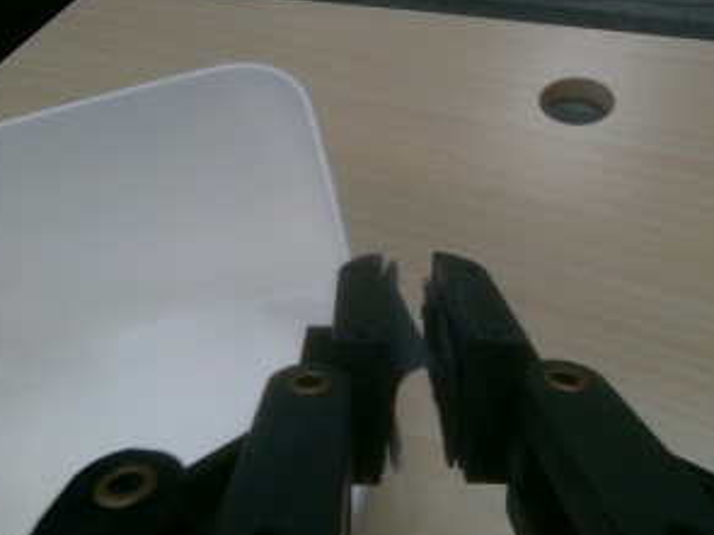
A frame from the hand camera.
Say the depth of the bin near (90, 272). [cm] 27.9 cm
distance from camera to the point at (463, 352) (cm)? 7.8 cm
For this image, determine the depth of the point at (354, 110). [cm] 39.0 cm
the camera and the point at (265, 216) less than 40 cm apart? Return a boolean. true
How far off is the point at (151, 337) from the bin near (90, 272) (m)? 0.051 m
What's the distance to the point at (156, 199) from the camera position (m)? 0.256 m
